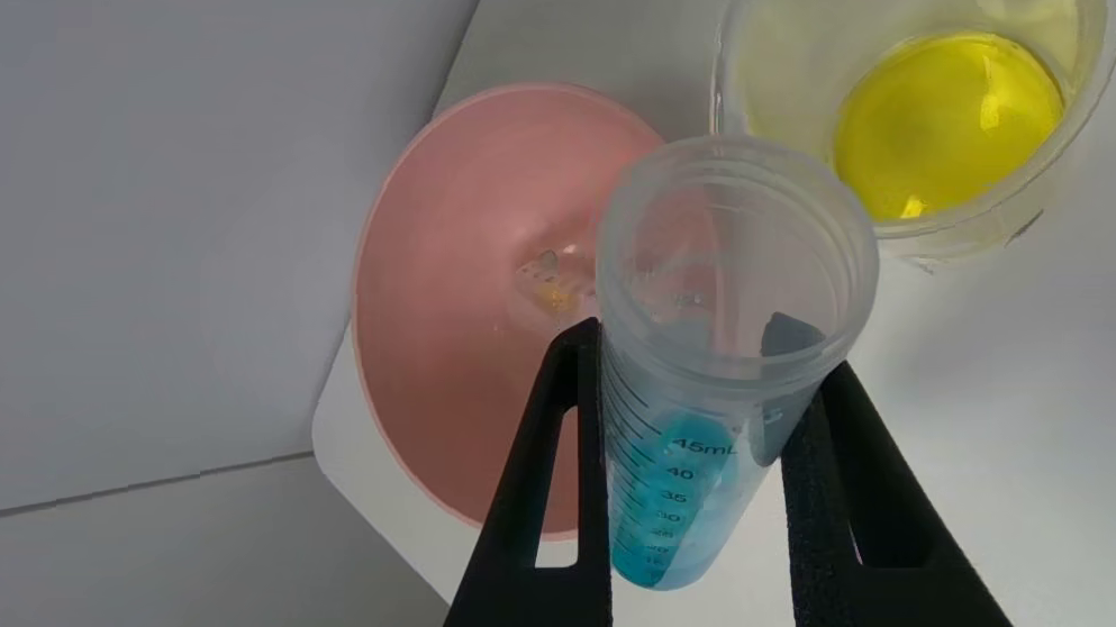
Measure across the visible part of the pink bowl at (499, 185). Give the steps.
True size ~ 14.2 cm
Edges: (390, 445), (560, 84)
Apparent size = sqrt((560 - 390)**2 + (445 - 84)**2) = 399 px
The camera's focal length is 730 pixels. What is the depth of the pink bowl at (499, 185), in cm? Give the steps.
Distance = focal length * true size / apparent size = 730 * 14.2 / 399 = 26.0 cm
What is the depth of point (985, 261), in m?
0.246
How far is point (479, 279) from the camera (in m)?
0.304
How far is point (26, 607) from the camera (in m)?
0.323
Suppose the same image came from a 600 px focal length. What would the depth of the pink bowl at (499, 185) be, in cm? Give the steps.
Distance = focal length * true size / apparent size = 600 * 14.2 / 399 = 21.4 cm
